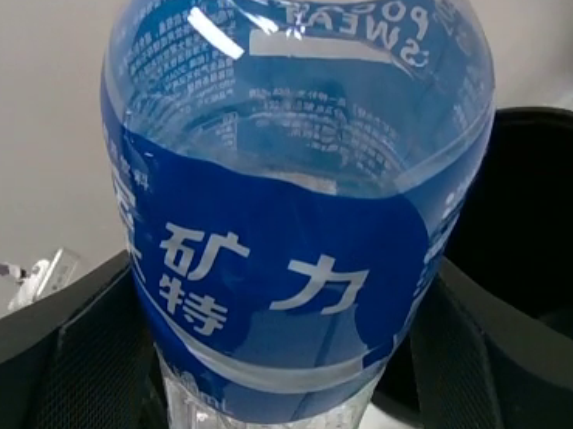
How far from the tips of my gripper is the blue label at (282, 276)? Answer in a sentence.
The separation between the fingertips and the blue label at (282, 276) measures 68 millimetres.

